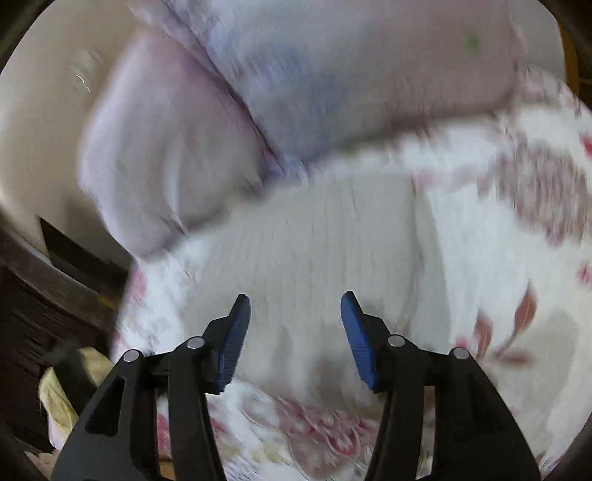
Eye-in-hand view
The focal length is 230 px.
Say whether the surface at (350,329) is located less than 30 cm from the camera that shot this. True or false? true
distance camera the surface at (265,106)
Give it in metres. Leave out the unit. 0.244
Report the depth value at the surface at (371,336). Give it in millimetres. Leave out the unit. 84
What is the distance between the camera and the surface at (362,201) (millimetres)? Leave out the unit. 234
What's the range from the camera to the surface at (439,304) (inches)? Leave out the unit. 5.8
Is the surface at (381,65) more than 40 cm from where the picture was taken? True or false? false
